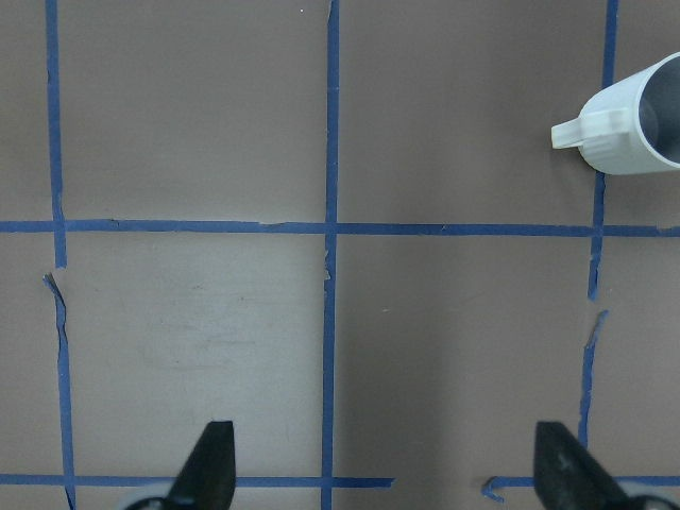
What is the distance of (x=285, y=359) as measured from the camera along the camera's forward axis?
0.447 meters

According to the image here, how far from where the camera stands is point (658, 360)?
454mm

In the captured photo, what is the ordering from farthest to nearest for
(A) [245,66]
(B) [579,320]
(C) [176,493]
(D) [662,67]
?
(B) [579,320] → (A) [245,66] → (D) [662,67] → (C) [176,493]

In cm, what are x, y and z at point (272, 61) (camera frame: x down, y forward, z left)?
(-16.7, 42.1, 6.0)

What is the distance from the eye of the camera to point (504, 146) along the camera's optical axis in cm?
43.2

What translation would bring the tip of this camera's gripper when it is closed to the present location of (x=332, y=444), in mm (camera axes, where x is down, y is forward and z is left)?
(116, 296, 22)

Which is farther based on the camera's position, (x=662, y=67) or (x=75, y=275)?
(x=75, y=275)

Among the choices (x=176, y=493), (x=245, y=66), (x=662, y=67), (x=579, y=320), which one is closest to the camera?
(x=176, y=493)

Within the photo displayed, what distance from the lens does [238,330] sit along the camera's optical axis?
44.4cm

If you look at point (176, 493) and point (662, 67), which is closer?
point (176, 493)

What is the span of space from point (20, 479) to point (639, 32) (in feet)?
2.249

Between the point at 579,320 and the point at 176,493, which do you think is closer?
the point at 176,493

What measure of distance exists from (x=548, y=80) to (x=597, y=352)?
248 millimetres

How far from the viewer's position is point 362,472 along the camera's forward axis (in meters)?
0.459

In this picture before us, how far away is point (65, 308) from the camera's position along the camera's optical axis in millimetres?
439

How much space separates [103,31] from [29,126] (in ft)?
0.342

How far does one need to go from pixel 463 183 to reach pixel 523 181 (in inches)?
2.08

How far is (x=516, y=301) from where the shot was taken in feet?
1.462

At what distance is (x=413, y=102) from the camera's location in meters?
0.426

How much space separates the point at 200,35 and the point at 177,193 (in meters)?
0.135

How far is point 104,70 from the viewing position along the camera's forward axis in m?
0.419

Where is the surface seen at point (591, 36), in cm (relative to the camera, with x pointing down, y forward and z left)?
(-19.0, 42.4, -21.4)

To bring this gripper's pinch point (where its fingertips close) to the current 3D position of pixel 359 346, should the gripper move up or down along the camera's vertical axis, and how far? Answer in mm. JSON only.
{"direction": "down", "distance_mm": 24}

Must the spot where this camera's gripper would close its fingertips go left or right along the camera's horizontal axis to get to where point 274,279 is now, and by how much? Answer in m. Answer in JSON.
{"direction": "left", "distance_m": 0.073}

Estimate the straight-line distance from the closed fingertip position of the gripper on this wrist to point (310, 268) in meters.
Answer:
0.286

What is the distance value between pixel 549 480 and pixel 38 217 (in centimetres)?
44.9

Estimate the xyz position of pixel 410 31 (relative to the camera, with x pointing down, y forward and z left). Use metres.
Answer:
(-0.193, 0.420, -0.058)
